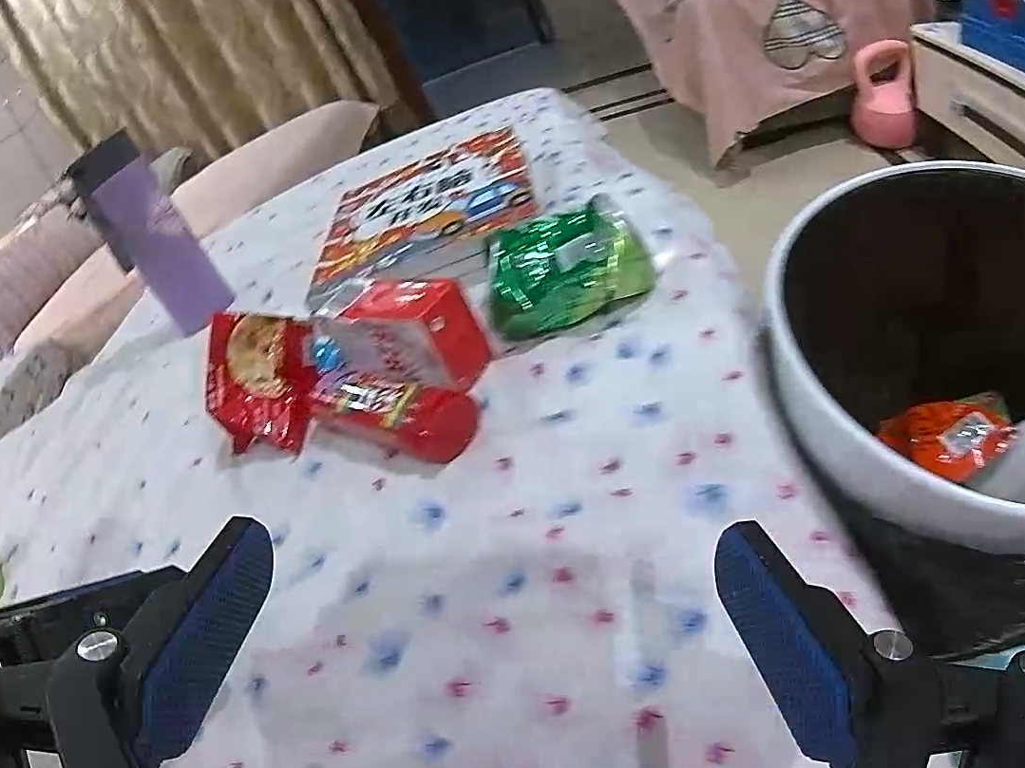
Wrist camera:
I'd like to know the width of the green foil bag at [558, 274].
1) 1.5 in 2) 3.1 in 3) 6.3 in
2
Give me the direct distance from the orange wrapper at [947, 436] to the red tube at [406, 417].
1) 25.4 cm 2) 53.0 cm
1
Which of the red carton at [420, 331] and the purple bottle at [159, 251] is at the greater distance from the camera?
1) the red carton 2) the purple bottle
2
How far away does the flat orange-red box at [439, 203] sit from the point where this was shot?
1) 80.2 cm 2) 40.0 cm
2
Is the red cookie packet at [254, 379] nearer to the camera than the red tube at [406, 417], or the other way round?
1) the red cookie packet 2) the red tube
2
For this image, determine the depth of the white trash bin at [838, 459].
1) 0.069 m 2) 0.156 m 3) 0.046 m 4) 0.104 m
2
